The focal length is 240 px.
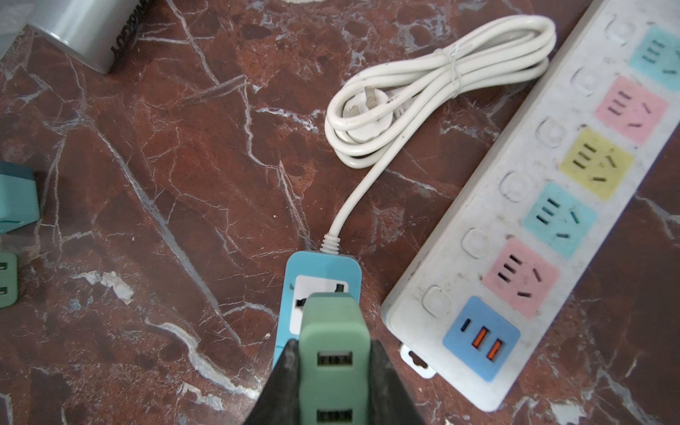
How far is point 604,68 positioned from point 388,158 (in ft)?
0.494

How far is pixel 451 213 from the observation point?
0.163 m

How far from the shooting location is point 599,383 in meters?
0.162

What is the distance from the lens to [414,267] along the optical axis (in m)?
0.157

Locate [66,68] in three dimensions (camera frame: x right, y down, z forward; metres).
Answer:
(-0.245, -0.127, 0.222)

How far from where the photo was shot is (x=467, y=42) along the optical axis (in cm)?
17.3

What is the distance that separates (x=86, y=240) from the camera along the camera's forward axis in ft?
0.651

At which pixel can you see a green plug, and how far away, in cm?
(333, 331), 8.7 cm

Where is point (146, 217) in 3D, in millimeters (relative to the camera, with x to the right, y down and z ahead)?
(-152, 2, 198)

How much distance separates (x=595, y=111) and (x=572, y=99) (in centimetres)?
1.5

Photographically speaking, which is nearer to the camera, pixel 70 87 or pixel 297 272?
pixel 297 272

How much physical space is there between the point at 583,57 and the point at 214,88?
27.5 cm

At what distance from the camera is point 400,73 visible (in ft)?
0.560

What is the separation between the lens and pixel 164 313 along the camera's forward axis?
0.186 metres

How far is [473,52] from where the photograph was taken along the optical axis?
0.177m

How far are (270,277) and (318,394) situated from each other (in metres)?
0.109

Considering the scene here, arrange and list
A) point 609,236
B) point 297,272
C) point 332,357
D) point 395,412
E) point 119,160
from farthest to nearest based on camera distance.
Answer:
point 119,160
point 609,236
point 297,272
point 332,357
point 395,412

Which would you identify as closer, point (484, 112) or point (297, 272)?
point (297, 272)
